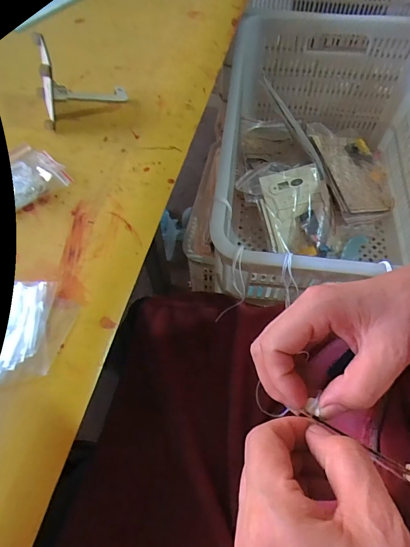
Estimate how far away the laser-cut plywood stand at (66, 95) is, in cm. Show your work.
Edges: (34, 34), (127, 101)
Actual size ≈ 12.5 cm
Size in pixels = √((127 − 34)² + (101 − 34)²) = 115 px
Focal length ≈ 340 px
Depth = focal length × actual size / size in pixels = 340 × 12.5 / 115 = 37.0 cm
